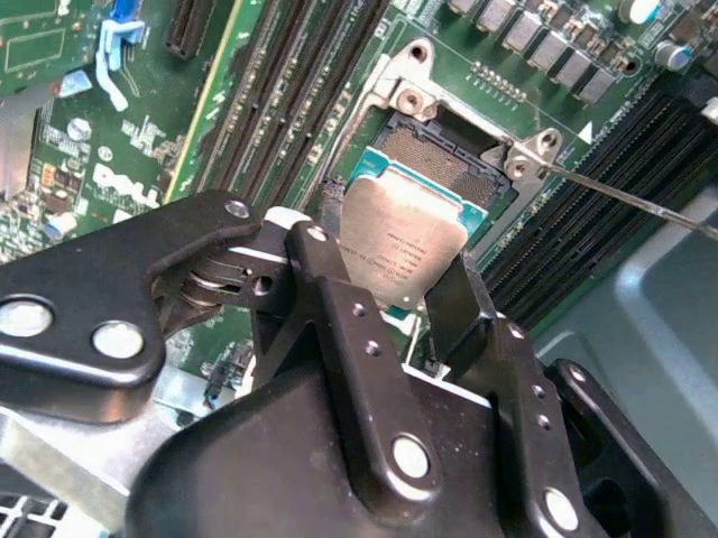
Query: What distance is the spot at (361, 126) from the camera at (cm)?
Result: 15.6 centimetres.
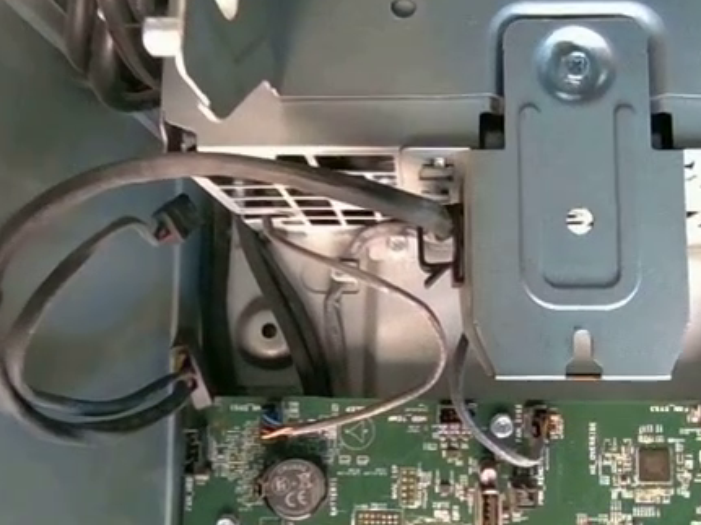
Query: What distance is the spot at (132, 522) from the camera at (cm)?
Result: 19.1 centimetres.
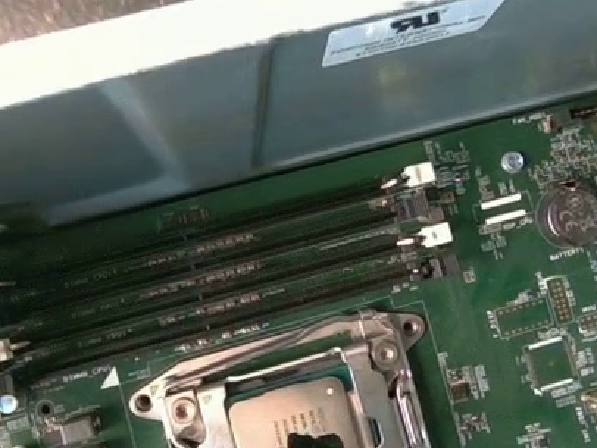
Query: What distance is the spot at (575, 144) from the camera at (cm)?
Result: 21.5 centimetres.
